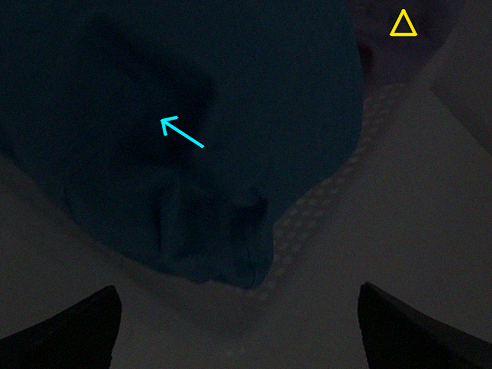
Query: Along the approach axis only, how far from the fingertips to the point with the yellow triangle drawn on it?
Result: 19.1 cm
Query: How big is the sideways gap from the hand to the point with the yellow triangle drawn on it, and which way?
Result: 10.2 cm to the right
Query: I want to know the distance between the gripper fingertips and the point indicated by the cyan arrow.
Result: 9.9 cm
